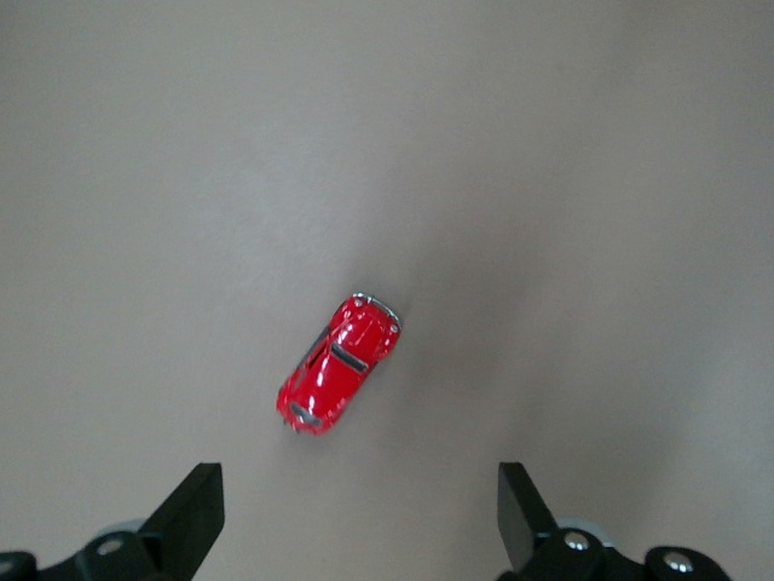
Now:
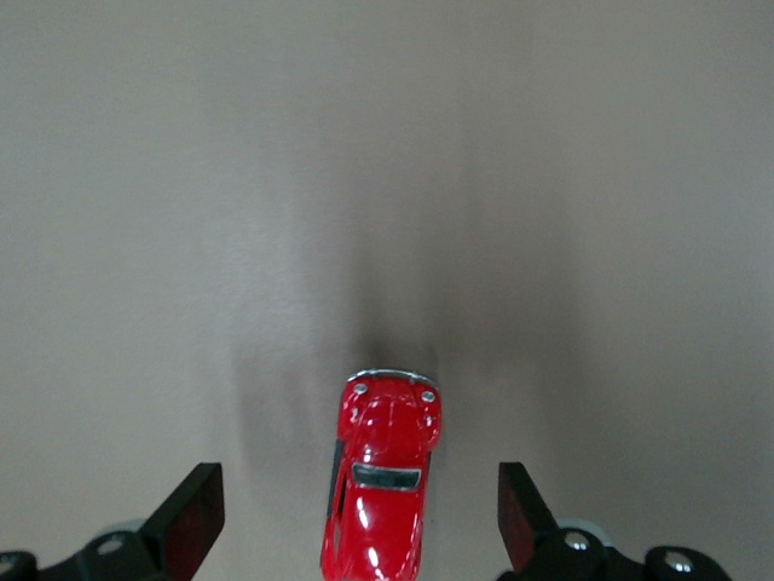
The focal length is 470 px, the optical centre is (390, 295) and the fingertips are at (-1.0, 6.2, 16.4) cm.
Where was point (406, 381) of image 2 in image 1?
[385, 314]
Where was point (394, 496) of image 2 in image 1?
[347, 371]
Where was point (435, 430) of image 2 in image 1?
[387, 350]
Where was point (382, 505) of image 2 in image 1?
[337, 373]
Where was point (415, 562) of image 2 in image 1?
[336, 417]
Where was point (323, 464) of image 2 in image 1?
[312, 333]
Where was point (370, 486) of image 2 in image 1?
[337, 358]
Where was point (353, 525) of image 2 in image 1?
[313, 377]
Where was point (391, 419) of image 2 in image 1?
[366, 329]
